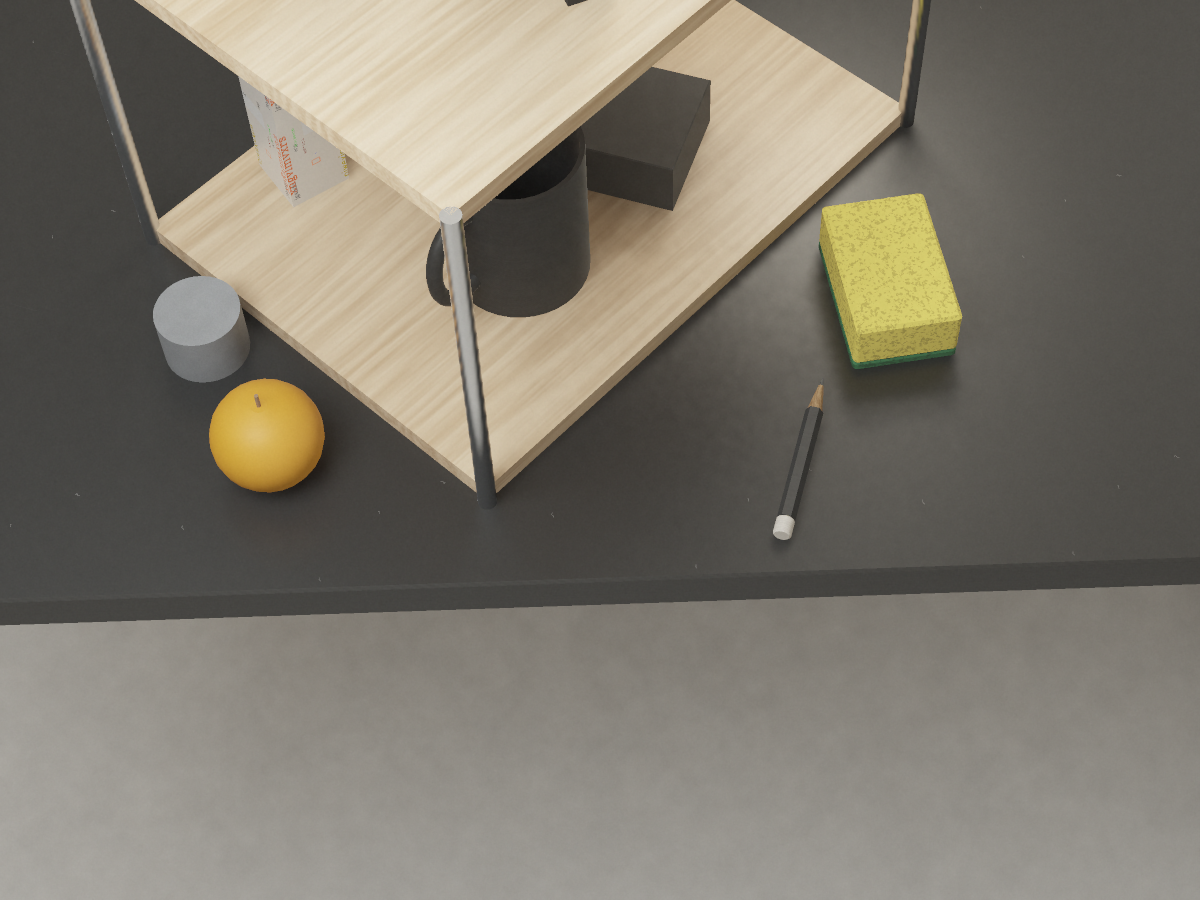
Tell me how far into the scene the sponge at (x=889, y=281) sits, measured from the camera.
1.30 m
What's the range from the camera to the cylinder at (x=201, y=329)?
1.29 m
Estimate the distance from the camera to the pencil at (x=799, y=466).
1.26 m
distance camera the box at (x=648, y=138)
1.35 m
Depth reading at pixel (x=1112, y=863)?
2.08 m
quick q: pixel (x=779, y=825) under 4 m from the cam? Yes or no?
yes
